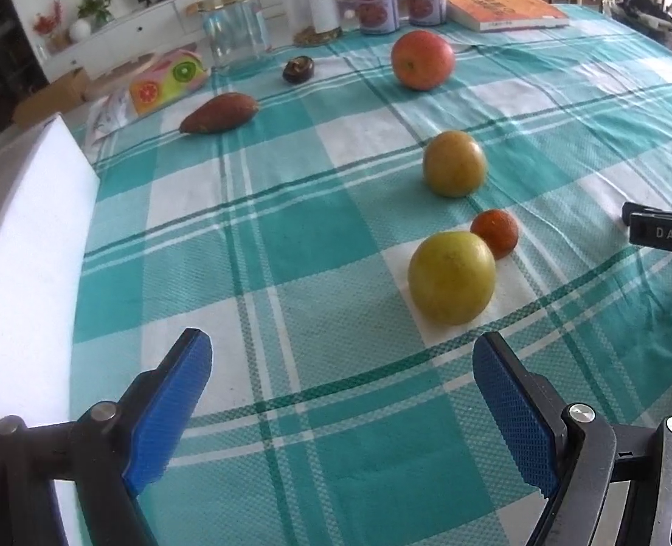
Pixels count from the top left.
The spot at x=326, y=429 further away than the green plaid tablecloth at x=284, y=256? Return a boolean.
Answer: False
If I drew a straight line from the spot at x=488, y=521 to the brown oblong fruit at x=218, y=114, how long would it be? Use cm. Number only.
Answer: 41.0
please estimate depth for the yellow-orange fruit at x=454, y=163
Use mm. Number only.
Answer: 241
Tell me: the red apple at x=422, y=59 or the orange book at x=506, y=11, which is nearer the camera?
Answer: red apple
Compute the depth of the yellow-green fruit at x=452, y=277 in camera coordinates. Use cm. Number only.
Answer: 18.5
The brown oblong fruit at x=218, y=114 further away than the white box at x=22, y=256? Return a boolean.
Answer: True
